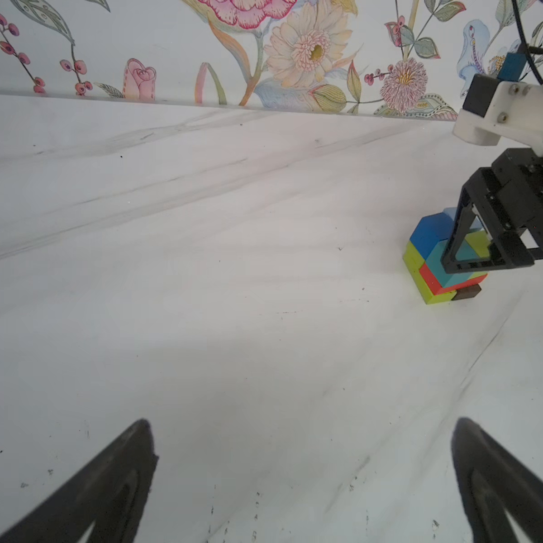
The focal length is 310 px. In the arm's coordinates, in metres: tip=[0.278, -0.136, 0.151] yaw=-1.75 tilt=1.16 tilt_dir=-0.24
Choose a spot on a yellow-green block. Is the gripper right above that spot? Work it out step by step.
Yellow-green block: pixel (433, 298)
Spot straight below the gripper: (269, 490)
Error right in the image ≈ 0.154 m
Error up in the image ≈ 0.148 m
Image right, in the arm's axes = (cos(yaw), sin(yaw)) = (cos(-1.75), sin(-1.75)) = (-0.178, -0.984)
Image up, in the arm's axes = (-sin(yaw), cos(yaw)) = (0.984, -0.178)
Move = error right × image right + error up × image up = 0.154 × (-0.178, -0.984) + 0.148 × (0.984, -0.178) = (0.118, -0.178) m
Target = tip + move = (0.278, -0.136) + (0.118, -0.178) = (0.396, -0.314) m
Length of the move = √(0.118² + (-0.178)²) = 0.214 m
Lined up (within 0.02 m)? 0.214 ≥ 0.02, so no
